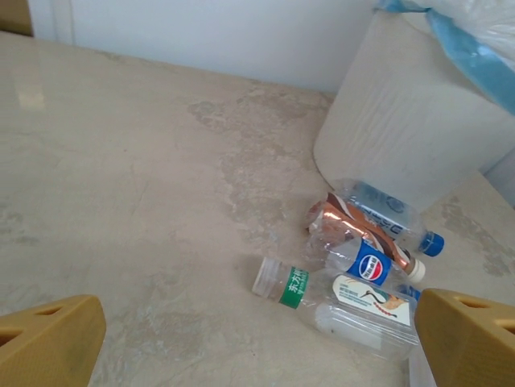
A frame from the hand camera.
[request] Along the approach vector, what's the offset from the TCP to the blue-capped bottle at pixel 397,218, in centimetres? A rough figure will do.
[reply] Approx. 29 centimetres.
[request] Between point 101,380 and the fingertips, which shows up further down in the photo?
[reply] Point 101,380.
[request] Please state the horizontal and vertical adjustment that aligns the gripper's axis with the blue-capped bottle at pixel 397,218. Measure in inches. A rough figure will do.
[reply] Right by 7 inches and down by 6 inches.
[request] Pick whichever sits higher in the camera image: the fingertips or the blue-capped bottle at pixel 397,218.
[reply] The blue-capped bottle at pixel 397,218.
